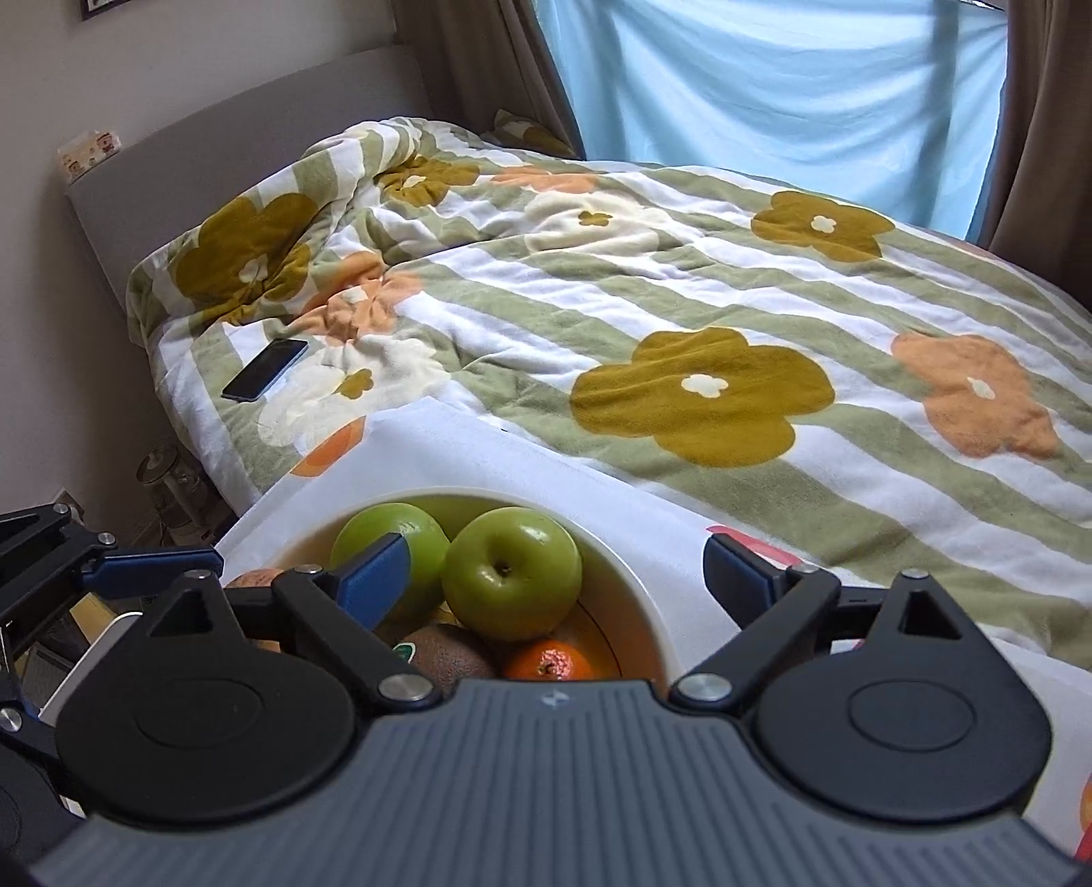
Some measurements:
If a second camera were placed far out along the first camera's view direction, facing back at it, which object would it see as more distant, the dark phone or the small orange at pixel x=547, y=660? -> the small orange
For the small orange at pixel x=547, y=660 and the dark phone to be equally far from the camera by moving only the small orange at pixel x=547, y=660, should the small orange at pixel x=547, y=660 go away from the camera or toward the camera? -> away from the camera
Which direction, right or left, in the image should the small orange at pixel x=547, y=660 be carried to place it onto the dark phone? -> left
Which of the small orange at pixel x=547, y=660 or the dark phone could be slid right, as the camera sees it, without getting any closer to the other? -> the small orange
